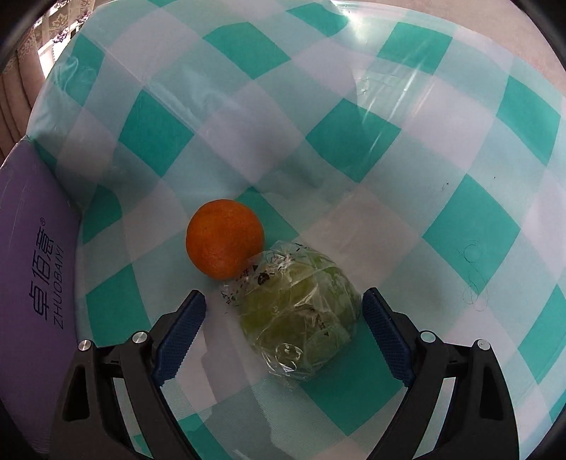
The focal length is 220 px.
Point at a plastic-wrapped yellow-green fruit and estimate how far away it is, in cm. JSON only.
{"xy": [297, 304], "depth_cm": 8.4}
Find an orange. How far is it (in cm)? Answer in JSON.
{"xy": [225, 232], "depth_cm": 10.5}
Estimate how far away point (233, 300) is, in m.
0.10
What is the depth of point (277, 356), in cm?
8.2
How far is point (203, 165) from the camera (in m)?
0.15
